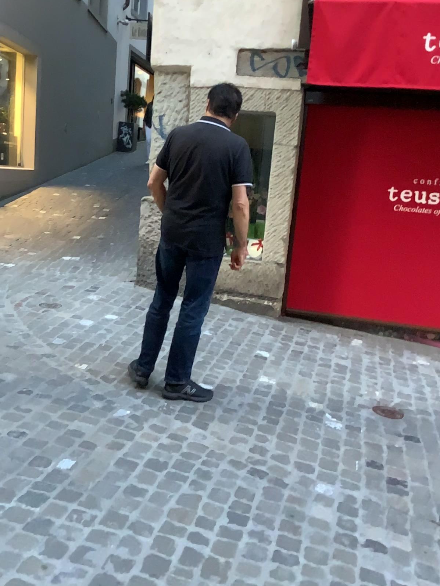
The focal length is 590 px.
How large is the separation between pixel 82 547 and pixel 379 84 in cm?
330

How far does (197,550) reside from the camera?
2020mm

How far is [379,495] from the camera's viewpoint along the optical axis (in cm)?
260

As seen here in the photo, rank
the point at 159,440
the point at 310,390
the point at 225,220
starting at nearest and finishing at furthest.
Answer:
the point at 159,440 < the point at 225,220 < the point at 310,390

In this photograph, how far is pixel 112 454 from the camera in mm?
2561

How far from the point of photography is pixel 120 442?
2668 millimetres

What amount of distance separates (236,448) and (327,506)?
0.53 meters

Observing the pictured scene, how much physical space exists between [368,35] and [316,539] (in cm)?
319

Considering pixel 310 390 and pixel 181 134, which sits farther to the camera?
pixel 310 390

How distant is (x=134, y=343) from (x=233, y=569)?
222 centimetres

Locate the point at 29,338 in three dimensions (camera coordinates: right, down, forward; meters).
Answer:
(-1.24, 0.29, 3.81)

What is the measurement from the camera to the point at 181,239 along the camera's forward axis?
3.08 metres

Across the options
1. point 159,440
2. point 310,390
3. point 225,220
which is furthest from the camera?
point 310,390

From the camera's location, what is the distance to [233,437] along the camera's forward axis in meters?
2.92

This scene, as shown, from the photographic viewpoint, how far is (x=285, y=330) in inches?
190

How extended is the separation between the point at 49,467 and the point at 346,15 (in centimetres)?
336

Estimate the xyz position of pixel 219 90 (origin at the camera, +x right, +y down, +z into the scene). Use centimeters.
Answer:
(0, -103, 293)

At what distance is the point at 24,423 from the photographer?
2.70 meters

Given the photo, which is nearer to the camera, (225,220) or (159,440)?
(159,440)

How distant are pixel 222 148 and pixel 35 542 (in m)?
1.90

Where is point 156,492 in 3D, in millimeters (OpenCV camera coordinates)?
(-249, 781, 2328)

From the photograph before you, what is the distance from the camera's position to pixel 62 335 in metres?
3.94
